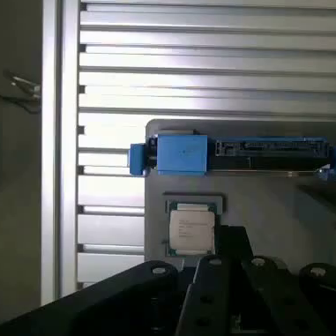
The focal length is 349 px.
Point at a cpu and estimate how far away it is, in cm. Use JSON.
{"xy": [191, 230], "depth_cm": 32.3}
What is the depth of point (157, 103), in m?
0.34
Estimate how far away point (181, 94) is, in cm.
33.8
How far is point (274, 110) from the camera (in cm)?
33.7
